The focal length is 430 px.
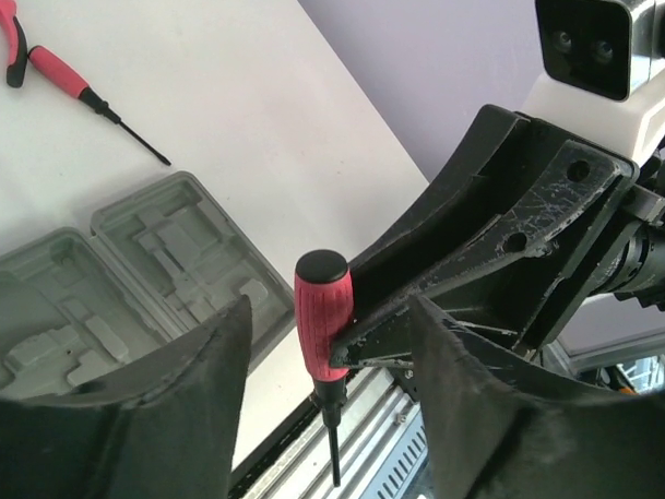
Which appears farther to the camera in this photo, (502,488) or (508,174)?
(508,174)

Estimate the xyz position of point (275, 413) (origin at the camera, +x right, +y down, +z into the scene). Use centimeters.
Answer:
(-5.6, 16.1, 41.6)

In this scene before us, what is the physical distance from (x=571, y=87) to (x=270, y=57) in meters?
0.576

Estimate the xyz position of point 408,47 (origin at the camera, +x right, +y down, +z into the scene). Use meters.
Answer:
(0.136, -0.358, 0.752)

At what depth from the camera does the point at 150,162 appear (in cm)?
45.6

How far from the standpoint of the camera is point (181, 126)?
502mm

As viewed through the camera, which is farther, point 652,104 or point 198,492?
point 652,104

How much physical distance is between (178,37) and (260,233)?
0.294m

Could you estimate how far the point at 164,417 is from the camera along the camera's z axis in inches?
3.06

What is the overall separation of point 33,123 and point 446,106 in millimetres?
616

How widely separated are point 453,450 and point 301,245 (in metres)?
0.437

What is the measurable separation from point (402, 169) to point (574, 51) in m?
0.582

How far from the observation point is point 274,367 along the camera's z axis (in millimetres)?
436

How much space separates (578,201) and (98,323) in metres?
0.349

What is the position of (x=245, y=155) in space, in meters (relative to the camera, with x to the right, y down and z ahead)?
(-0.111, -0.119, 0.541)

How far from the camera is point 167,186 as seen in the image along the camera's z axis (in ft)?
1.422

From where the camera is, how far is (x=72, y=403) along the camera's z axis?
60 millimetres

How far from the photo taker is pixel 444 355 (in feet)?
0.359

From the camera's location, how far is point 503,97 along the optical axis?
0.695 m

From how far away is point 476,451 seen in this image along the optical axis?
0.281 ft

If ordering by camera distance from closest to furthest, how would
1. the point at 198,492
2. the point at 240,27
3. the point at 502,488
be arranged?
the point at 502,488, the point at 198,492, the point at 240,27

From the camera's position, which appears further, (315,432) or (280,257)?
(280,257)

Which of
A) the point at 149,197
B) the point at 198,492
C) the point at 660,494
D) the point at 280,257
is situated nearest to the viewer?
the point at 660,494
